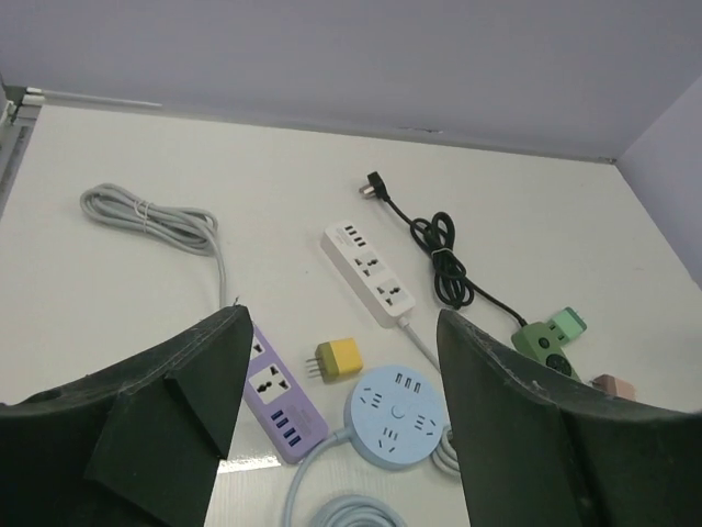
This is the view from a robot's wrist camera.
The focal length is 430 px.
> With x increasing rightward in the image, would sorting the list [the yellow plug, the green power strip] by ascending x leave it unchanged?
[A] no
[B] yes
[B]
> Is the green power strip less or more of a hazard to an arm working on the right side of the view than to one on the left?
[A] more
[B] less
[A]
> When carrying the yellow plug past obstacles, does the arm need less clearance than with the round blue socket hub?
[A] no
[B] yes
[B]
